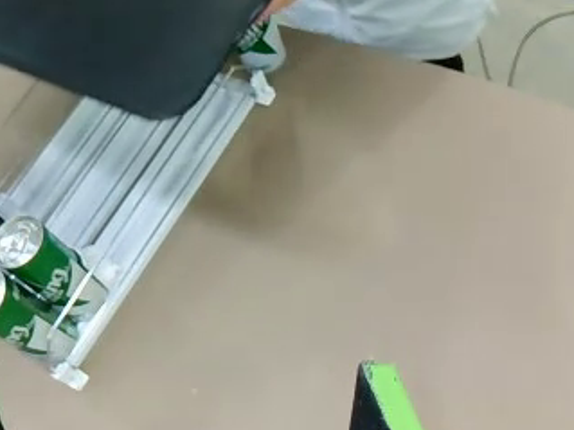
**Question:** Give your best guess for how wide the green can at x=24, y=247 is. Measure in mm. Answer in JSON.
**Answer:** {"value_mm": 50}

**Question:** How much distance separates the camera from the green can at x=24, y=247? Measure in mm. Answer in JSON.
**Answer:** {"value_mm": 543}

